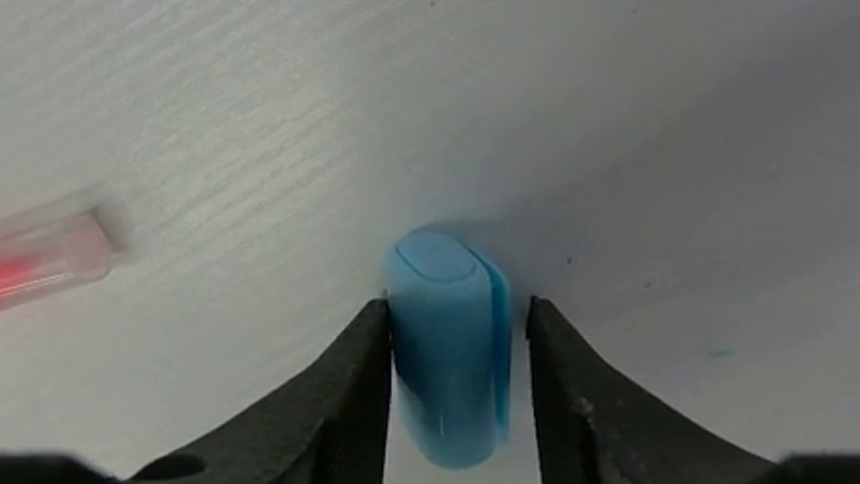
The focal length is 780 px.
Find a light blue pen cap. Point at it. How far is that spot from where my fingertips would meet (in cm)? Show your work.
Where the fingertips would meet: at (456, 321), depth ≈ 14.9 cm
Light blue pen cap: at (445, 291), depth ≈ 13.2 cm
Forward = object depth - fingertip depth = 13.2 - 14.9 = -1.7 cm
Right of the fingertips ≈ -0.2 cm
Down from the fingertips ≈ -0.7 cm
Total distance = √(forward² + right² + down²) = √((-1.7)² + (-0.2)² + (-0.7)²) = 1.8 cm
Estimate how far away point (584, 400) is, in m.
0.096
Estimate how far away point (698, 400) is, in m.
0.161
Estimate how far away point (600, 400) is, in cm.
9.7
